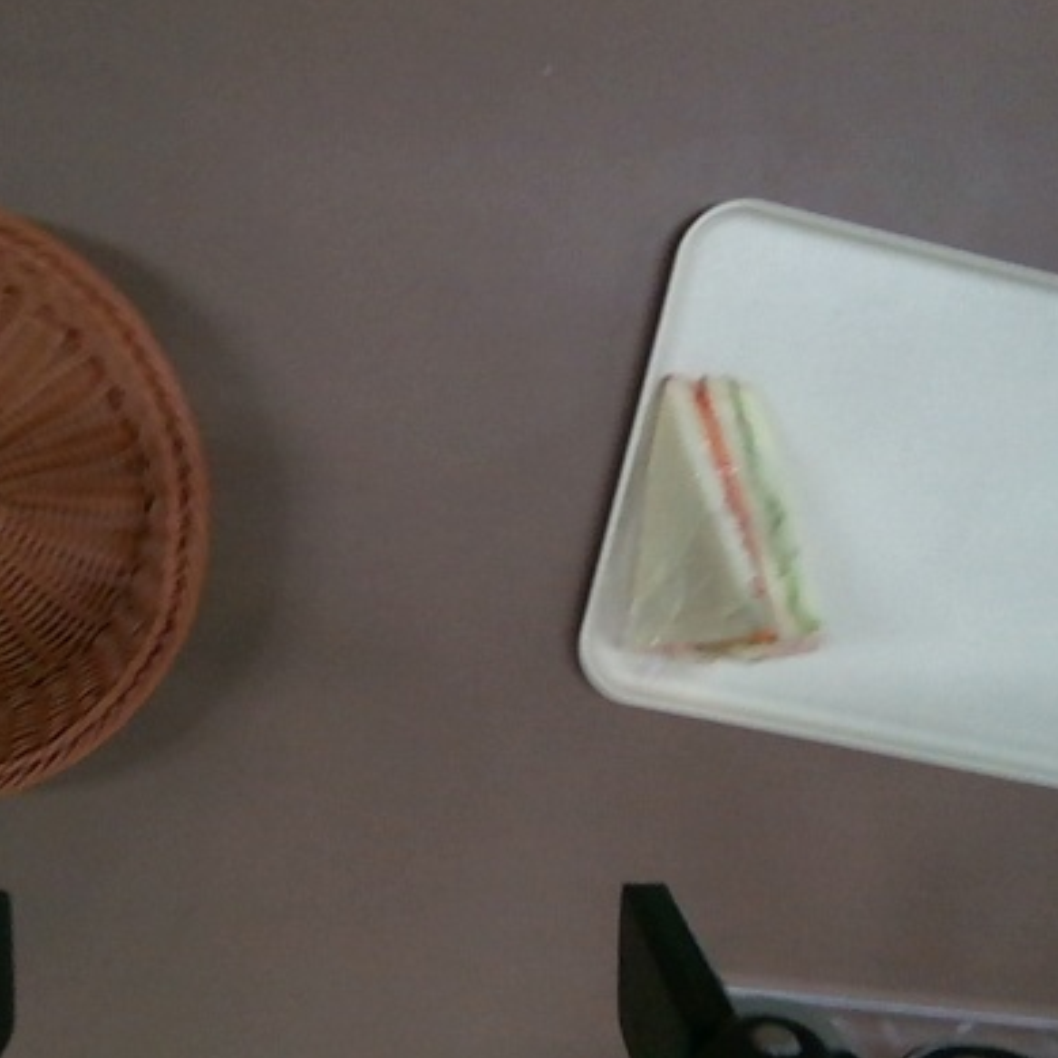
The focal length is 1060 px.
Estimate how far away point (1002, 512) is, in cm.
56.0
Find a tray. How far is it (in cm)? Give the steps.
Location: (1053, 480)
Opposite edges: (904, 755), (1026, 270)
Size in pixels = √((1026 - 904)² + (755 - 270)²) = 500 px
Physical size ≈ 26.7 cm
Distance from the camera = focal length × physical size / size in pixels = 1060 × 26.7 / 500 = 56.6 cm
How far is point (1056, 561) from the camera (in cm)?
56.5
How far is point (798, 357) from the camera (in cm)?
54.0
